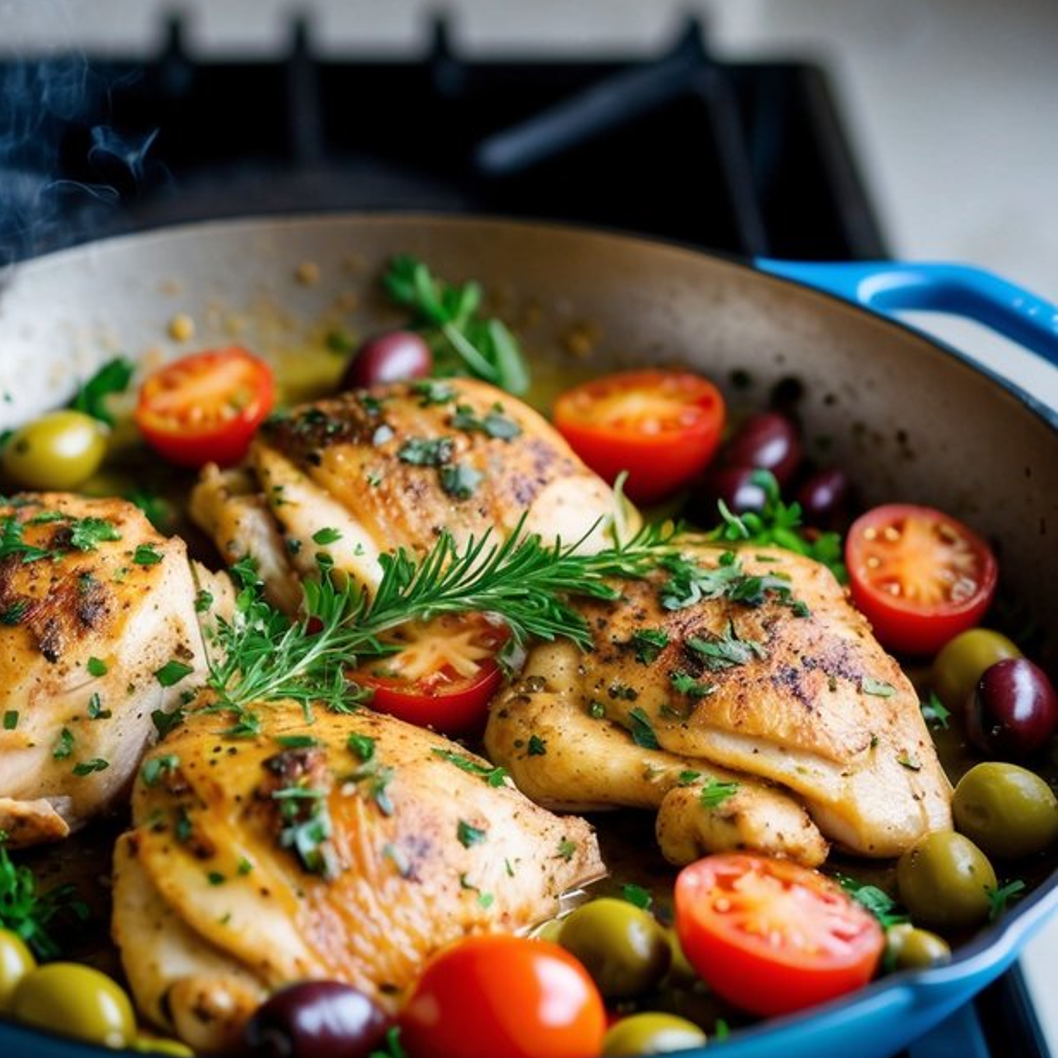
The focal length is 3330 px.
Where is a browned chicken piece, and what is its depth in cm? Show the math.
Pixel: (319, 861)
Edge pixels: (114, 895), (585, 823)
Size in pixels = sqrt((585 - 114)^2 + (895 - 823)^2) = 476 px
Physical size ≈ 8.7 cm
Depth = focal length * physical size / size in pixels = 3330 * 8.7 / 476 = 60.9 cm
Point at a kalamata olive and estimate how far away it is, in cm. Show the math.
Pixel: (317, 1026)
Edge pixels: (245, 1031), (387, 1021)
Size in pixels = sqrt((387 - 245)^2 + (1031 - 1021)^2) = 142 px
Physical size ≈ 2.4 cm
Depth = focal length * physical size / size in pixels = 3330 * 2.4 / 142 = 56.3 cm
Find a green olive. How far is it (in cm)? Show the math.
Pixel: (78, 1003)
Edge pixels: (19, 984), (136, 1024)
Size in pixels = sqrt((136 - 19)^2 + (1024 - 984)^2) = 124 px
Physical size ≈ 2.2 cm
Depth = focal length * physical size / size in pixels = 3330 * 2.2 / 124 = 59.1 cm
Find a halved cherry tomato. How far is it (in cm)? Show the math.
Pixel: (773, 933)
Edge pixels: (673, 895), (874, 969)
Size in pixels = sqrt((874 - 673)^2 + (969 - 895)^2) = 214 px
Physical size ≈ 3.9 cm
Depth = focal length * physical size / size in pixels = 3330 * 3.9 / 214 = 60.7 cm
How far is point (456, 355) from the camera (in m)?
0.80
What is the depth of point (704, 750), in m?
0.65
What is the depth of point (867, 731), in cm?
65.5
